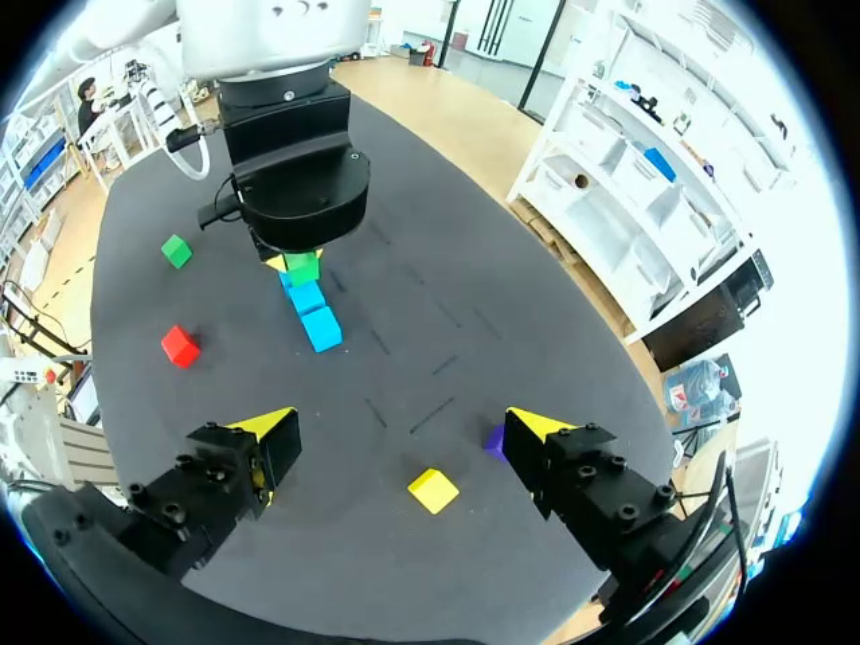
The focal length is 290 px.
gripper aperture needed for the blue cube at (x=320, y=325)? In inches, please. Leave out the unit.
1.2
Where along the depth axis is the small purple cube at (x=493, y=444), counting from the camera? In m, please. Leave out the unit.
0.247
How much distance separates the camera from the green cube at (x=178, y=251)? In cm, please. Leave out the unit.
26.8
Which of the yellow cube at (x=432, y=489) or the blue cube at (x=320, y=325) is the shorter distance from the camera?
yellow cube
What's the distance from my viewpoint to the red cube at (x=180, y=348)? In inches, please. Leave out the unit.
8.5
